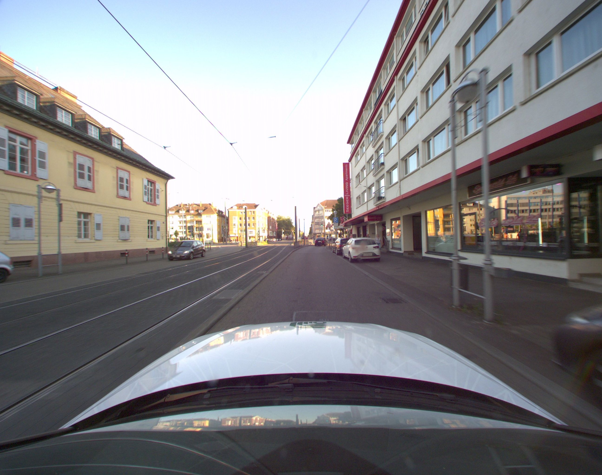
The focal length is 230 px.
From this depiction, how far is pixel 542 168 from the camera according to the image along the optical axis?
5.91 metres

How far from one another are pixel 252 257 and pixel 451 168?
14.7 meters

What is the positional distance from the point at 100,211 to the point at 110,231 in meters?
1.80

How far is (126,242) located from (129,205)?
133 inches

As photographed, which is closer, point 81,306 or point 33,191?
point 81,306

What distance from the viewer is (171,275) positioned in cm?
946

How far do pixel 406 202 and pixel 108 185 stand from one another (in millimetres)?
22929

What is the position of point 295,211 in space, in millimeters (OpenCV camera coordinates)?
(-1585, -3881, 36439)

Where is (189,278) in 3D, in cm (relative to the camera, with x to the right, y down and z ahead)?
(-428, 156, 831)

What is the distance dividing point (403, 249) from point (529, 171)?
410 inches

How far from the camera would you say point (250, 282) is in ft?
24.1

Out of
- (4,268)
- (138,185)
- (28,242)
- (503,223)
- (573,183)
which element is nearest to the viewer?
(573,183)

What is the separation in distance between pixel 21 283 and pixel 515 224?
18.7 metres

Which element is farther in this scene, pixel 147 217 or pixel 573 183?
pixel 147 217

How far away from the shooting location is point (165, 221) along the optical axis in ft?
85.1

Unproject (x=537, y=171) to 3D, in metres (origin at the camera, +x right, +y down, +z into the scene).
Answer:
(6.04, -1.65, 5.86)

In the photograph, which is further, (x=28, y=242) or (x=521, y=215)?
(x=28, y=242)

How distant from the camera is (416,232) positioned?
15894 mm

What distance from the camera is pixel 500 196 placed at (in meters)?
8.87

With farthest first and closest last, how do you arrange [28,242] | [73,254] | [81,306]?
[73,254] > [28,242] > [81,306]

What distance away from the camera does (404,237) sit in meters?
15.8

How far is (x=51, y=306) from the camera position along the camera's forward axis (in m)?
5.21

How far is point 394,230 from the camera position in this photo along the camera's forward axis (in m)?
18.2
